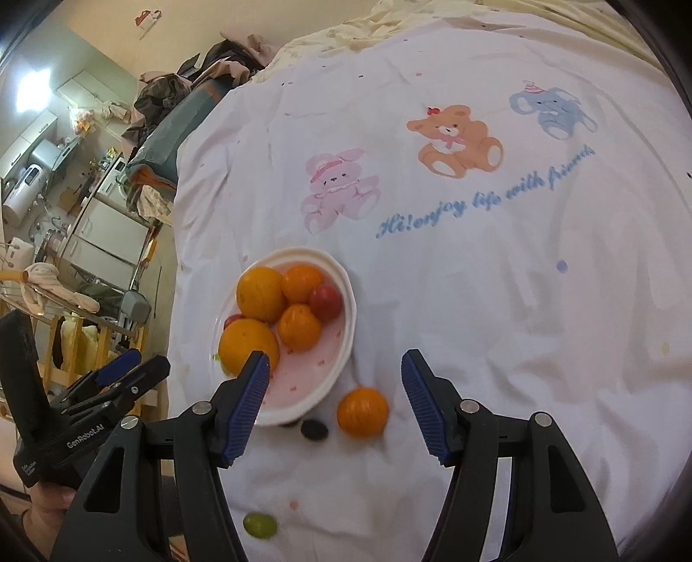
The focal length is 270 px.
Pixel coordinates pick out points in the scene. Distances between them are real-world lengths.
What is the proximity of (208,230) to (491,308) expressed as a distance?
426 millimetres

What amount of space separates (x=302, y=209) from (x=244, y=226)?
0.104m

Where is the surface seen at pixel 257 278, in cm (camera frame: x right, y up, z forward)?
(-8.3, 1.0, 27.4)

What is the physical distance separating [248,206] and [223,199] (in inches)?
3.51

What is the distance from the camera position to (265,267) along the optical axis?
0.288m

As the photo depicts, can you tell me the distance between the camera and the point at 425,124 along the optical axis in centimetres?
28.9

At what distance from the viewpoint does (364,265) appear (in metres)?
0.259

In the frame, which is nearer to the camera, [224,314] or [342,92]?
[224,314]

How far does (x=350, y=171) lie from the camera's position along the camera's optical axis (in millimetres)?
325

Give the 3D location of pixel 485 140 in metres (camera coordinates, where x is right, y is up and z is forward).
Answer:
(0.172, 0.170, 0.238)

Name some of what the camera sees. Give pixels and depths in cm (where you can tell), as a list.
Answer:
- green grape [260, 525]
- loose mandarin [362, 412]: 18.8 cm
- dark grape [314, 429]: 21.4 cm
- cloth [498, 281]: 19.1 cm

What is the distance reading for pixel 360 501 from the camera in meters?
0.164

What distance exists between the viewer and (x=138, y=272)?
1985 mm

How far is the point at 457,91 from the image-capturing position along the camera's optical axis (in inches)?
11.14

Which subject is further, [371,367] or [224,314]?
[224,314]

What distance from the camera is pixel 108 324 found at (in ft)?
3.511

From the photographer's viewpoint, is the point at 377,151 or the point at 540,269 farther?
the point at 377,151

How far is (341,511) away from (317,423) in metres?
0.086
